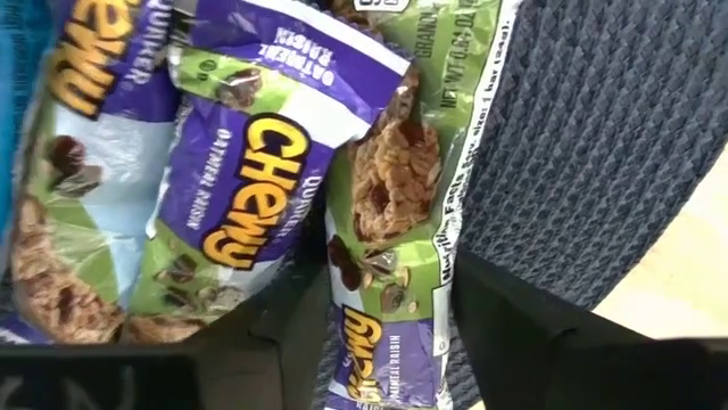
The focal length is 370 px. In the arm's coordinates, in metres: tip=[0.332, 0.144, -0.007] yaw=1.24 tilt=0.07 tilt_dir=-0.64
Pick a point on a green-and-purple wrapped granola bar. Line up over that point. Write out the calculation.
Green-and-purple wrapped granola bar: at (393, 244)
Going straight down, the gripper lands at: (397, 265)
Gap right in the picture: about -0.003 m
Gap up in the picture: about 0.020 m
Picture right, in the arm's axes = (cos(yaw), sin(yaw)) = (cos(1.24), sin(1.24)) = (0.325, 0.946)
Picture up, in the arm's axes = (-sin(yaw), cos(yaw)) = (-0.946, 0.325)
Move = gap right * picture right + gap up * picture up = -0.003 * (0.325, 0.946) + 0.020 * (-0.946, 0.325) = (-0.020, 0.004) m
Goal = tip + move = (0.332, 0.144) + (-0.020, 0.004) = (0.312, 0.148) m
Distance to move = sqrt((-0.020)^2 + 0.004^2) = 0.02040 m
Lined up before moving (within 0.02 m)? 0.02040 >= 0.02, so no
